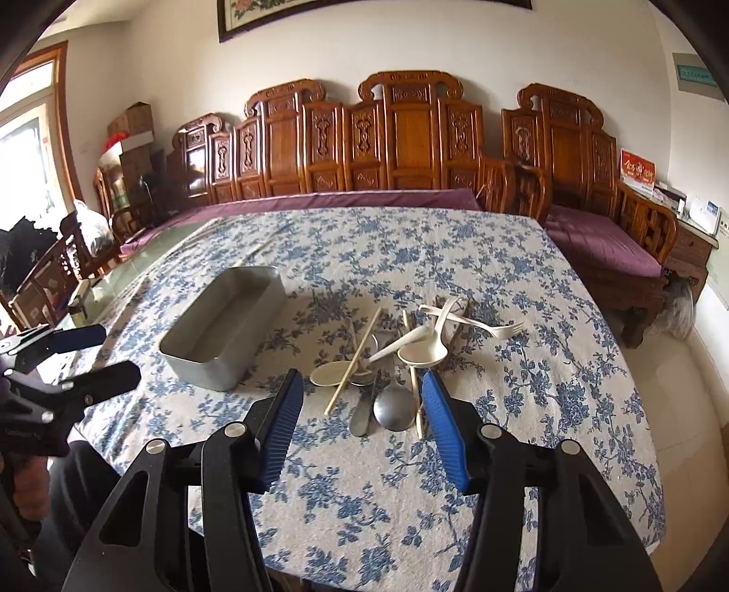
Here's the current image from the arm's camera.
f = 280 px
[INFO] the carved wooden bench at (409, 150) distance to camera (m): 1.212
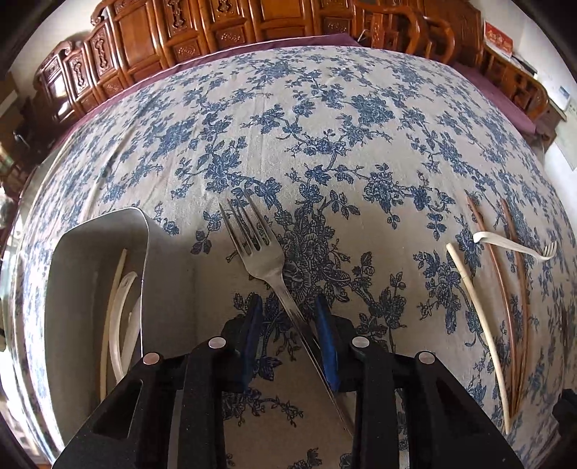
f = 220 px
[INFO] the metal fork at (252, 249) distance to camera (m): 0.148
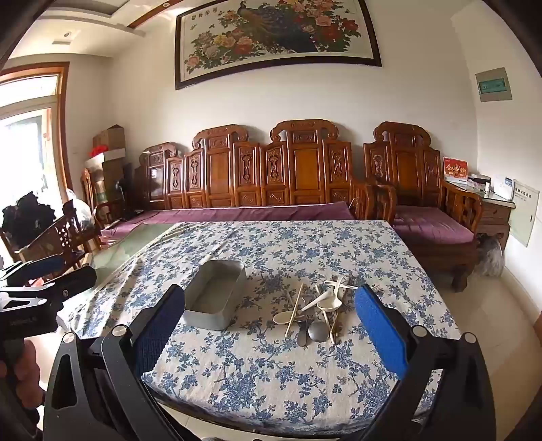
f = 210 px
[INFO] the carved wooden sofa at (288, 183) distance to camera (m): 1.553
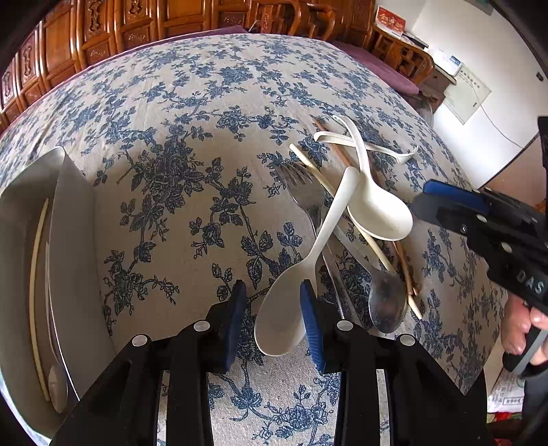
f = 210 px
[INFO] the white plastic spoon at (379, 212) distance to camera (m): 0.161
